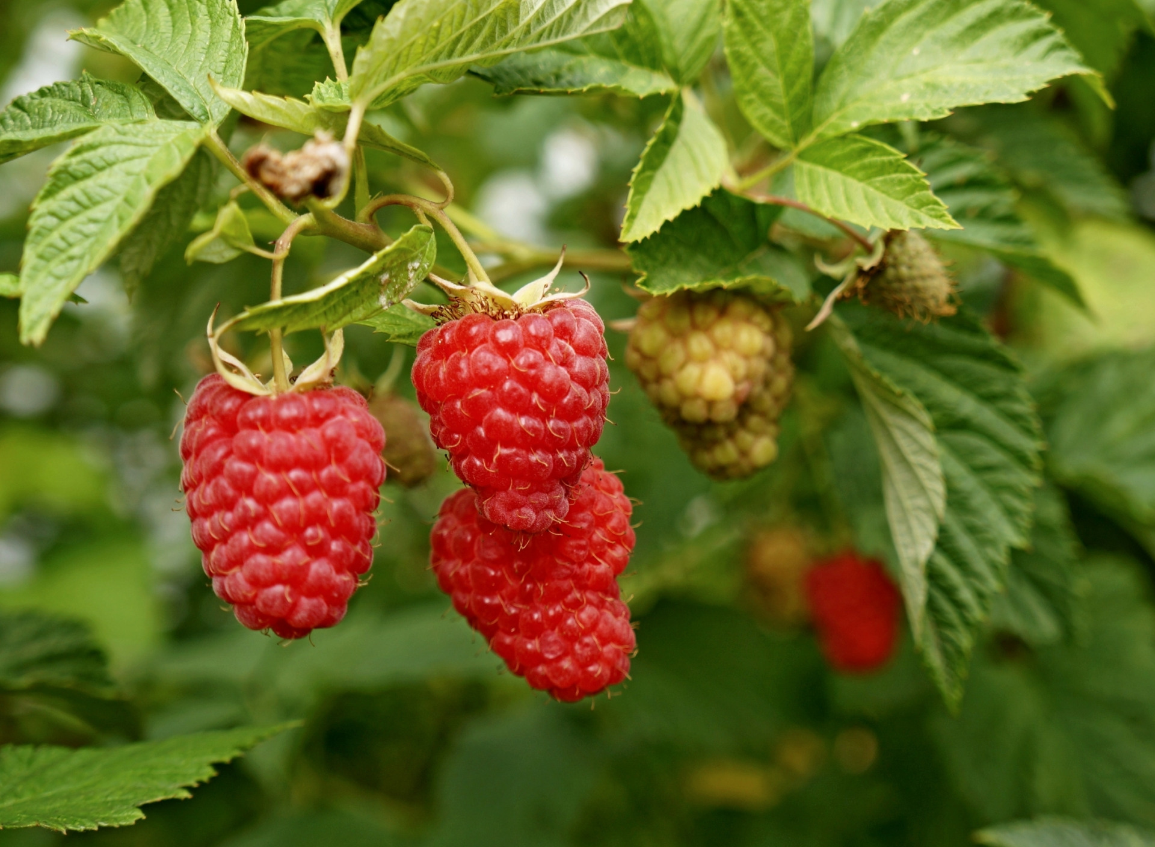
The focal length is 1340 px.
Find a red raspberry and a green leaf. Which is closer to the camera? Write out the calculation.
Red raspberry: at (282, 500), depth ≈ 12.2 cm
Green leaf: at (968, 466), depth ≈ 15.7 cm
Compare the depths: 12.2 < 15.7
Closer: red raspberry
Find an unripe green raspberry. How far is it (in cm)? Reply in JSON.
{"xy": [716, 376], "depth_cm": 14.6}
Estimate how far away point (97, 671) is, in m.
0.171
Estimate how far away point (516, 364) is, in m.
0.123
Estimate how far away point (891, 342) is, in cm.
16.3
